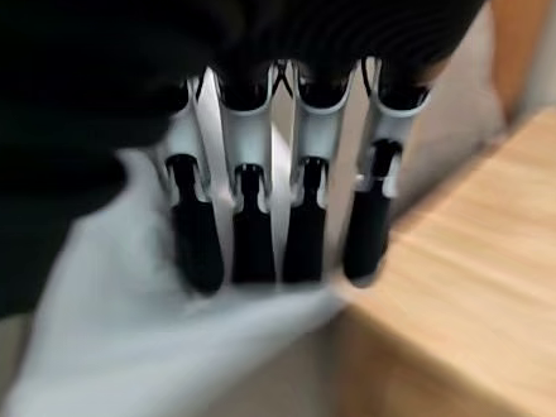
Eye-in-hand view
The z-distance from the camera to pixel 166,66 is 67 mm.
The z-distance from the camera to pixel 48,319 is 167 mm.
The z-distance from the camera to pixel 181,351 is 221 mm.
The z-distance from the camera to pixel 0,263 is 71 mm.
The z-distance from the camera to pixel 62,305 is 168 mm.
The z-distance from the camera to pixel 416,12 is 68 mm.
